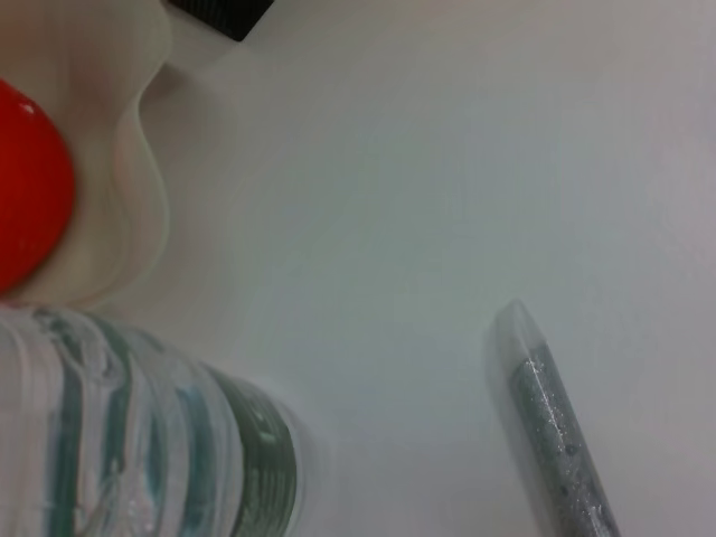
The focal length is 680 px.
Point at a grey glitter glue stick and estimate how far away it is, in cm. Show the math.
Position in the image: (556, 442)
Opposite edges: (527, 433), (574, 415)
Size in the image = sqrt((574 - 527)**2 + (433 - 415)**2) = 50 px
True size ~ 1.5 cm
Depth = focal length * true size / size in the image = 680 * 1.5 / 50 = 20.4 cm
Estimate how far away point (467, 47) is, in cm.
25.2
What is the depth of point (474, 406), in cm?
21.3
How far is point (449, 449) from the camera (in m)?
0.210
